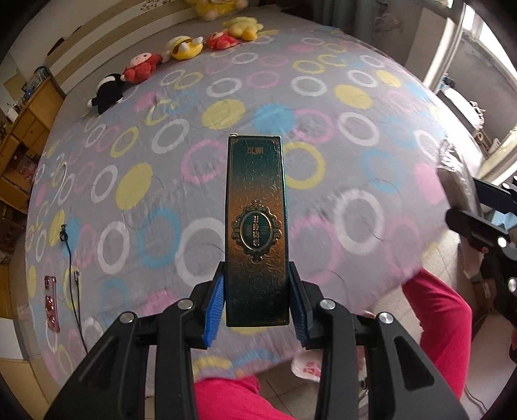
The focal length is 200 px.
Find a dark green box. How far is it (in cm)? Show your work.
Pixel: (257, 256)
Edges: (225, 230), (286, 230)
Size in pixels = 286 - 225 = 61 px
Physical size ~ 3.4 cm
Depth = focal length * physical size / size in pixels = 200 * 3.4 / 61 = 11.1 cm
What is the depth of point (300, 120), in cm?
39.7
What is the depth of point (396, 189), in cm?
31.9
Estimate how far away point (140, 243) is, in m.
0.328
